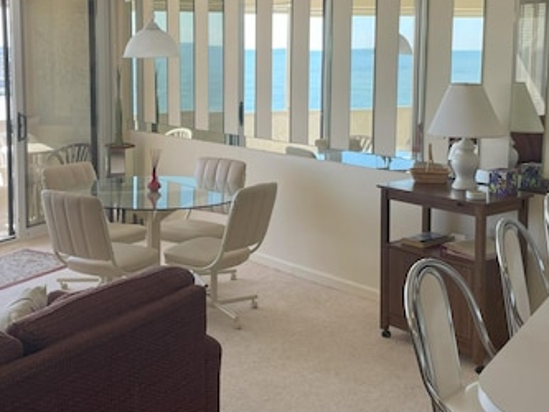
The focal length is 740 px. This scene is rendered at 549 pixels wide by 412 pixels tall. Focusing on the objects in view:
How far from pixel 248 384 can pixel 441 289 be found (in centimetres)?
169

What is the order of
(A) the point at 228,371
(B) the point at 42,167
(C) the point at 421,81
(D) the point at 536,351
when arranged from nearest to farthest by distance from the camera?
1. (D) the point at 536,351
2. (A) the point at 228,371
3. (C) the point at 421,81
4. (B) the point at 42,167

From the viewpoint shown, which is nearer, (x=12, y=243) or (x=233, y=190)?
(x=233, y=190)

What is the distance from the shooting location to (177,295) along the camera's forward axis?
2.50 meters

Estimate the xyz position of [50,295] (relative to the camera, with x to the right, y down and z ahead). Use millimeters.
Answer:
(-809, 324, 2636)

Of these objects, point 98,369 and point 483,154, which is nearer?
point 98,369

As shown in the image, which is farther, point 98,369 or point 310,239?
point 310,239

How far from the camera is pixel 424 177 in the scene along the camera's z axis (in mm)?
4290

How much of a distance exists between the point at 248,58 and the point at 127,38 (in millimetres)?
1637

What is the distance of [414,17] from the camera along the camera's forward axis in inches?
178

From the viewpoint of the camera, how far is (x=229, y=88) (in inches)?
228

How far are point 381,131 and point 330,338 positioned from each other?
4.59 ft

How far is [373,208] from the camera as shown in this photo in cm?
494

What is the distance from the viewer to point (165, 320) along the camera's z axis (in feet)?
7.89

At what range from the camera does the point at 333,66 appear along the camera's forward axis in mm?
5044

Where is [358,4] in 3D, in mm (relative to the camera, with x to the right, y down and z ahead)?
(554, -1334, 4825)

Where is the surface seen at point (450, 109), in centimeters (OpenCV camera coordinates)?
(92, -51, 391)

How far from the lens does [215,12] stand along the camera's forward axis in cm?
579

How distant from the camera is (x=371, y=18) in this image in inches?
187

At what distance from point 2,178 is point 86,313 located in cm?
469

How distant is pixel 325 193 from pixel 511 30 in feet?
5.61

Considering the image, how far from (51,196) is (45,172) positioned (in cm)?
103

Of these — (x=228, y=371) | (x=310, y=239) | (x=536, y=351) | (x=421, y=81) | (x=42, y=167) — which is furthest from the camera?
(x=42, y=167)
